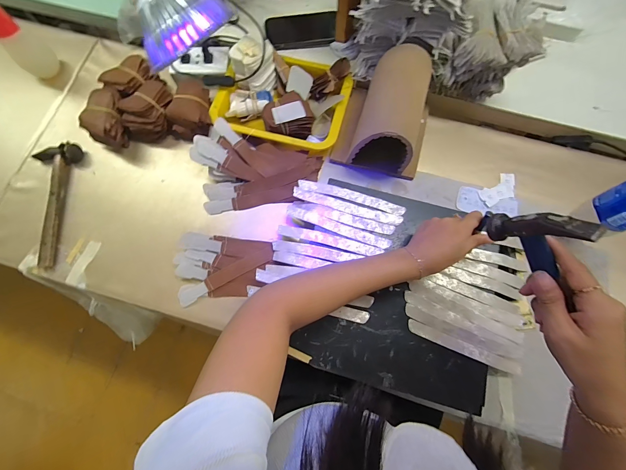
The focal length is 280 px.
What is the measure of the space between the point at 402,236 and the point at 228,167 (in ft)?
1.098

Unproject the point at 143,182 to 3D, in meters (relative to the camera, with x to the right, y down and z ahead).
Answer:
(-0.336, -0.104, 0.564)

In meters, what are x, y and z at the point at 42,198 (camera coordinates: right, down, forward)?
(-0.537, -0.073, 0.563)

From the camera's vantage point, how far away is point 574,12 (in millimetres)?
613

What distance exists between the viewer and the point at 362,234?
47.6cm

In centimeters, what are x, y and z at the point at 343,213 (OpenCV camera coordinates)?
(5.3, -3.7, 48.6)

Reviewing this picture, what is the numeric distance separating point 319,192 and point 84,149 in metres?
0.495

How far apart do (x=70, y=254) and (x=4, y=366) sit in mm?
1105

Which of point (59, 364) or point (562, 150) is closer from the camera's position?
point (562, 150)

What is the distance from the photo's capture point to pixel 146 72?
0.561m

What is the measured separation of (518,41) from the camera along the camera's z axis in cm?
45.7

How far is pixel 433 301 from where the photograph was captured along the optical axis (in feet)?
1.444

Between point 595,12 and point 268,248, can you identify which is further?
point 595,12

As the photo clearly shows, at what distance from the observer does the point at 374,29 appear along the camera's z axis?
516mm

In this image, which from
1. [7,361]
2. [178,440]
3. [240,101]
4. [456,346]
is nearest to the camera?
[178,440]

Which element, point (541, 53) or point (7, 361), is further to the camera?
point (7, 361)

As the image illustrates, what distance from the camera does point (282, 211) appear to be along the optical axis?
536 mm

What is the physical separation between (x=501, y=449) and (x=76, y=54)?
105.3 cm

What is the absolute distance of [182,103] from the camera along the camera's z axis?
0.535 metres

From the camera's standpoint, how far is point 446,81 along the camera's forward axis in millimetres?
519

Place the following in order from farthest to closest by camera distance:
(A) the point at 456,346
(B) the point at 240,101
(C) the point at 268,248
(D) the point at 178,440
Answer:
(B) the point at 240,101
(C) the point at 268,248
(A) the point at 456,346
(D) the point at 178,440

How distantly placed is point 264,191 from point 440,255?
32.5 cm

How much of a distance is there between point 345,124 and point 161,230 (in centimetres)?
41.8
